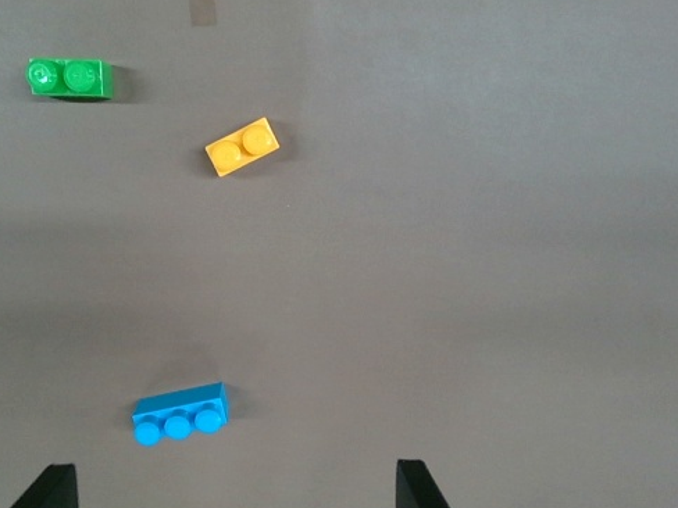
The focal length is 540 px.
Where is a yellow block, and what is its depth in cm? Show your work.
Position in the image: (246, 145)
Endpoints: (211, 162), (273, 132)
Size in the image = √((273 - 211)² + (162 - 132)²) = 69 px
True size ≈ 6.1 cm
Depth = focal length × true size / size in the image = 540 × 6.1 / 69 = 47.7 cm
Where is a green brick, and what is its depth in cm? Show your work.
Position in the image: (67, 78)
Endpoints: (26, 76), (111, 79)
Size in the image = √((111 - 26)² + (79 - 76)²) = 85 px
True size ≈ 7.0 cm
Depth = focal length × true size / size in the image = 540 × 7.0 / 85 = 44.5 cm
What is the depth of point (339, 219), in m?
0.553
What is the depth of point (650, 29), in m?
0.522
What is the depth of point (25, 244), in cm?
54.2
